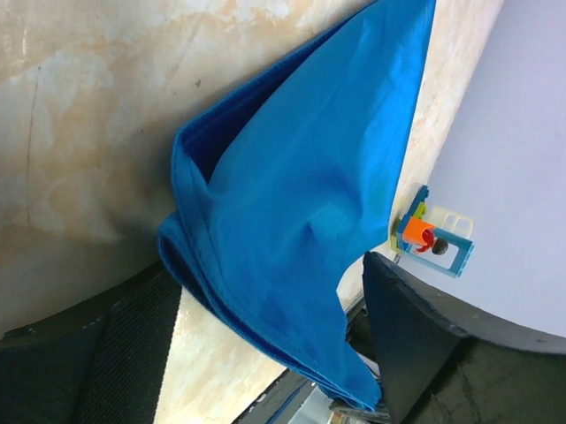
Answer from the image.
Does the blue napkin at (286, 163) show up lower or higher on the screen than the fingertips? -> Higher.
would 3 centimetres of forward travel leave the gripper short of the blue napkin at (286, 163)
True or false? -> True.
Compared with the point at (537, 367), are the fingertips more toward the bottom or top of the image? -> Top.
